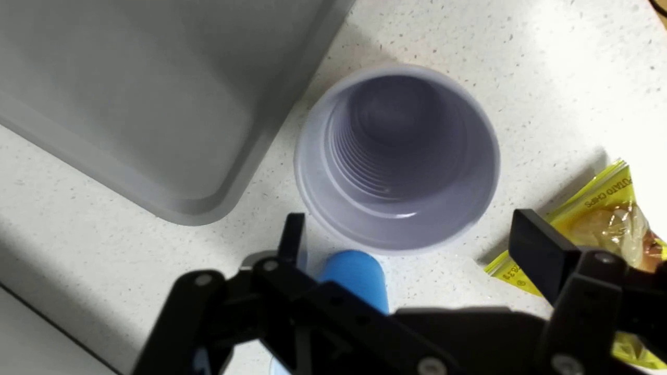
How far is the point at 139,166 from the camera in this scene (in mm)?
338

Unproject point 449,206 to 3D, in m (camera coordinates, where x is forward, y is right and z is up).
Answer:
(0.199, 0.059, -0.010)

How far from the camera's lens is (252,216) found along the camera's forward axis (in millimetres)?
346

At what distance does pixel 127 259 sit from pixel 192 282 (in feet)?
1.103

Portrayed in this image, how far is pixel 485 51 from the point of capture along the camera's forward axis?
26.4cm

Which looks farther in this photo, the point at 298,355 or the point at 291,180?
the point at 291,180

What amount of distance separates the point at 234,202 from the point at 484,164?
22.7 centimetres

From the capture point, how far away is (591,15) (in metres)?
0.248

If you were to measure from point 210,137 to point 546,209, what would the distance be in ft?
0.911

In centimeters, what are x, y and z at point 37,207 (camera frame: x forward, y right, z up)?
(38.1, -29.7, -1.9)

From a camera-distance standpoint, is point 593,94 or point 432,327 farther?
point 593,94

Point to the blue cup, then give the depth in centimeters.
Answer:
(359, 276), 31.2 centimeters

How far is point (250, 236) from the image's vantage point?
355 mm

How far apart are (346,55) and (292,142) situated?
81 millimetres

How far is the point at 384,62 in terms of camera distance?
0.277 m

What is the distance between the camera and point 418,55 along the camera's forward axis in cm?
27.1

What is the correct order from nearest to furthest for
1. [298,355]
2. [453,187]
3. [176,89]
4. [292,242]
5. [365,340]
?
[365,340]
[298,355]
[292,242]
[453,187]
[176,89]

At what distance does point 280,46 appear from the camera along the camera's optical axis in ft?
0.923
